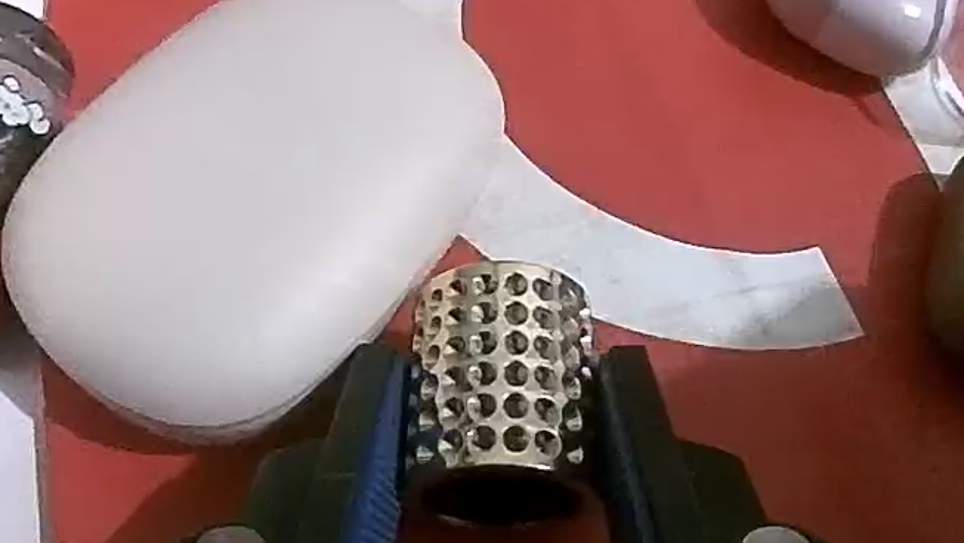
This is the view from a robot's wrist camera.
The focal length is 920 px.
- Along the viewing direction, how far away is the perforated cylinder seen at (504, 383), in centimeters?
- 10.7 centimeters
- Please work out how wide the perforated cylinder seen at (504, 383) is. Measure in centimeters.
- 2.1 centimeters
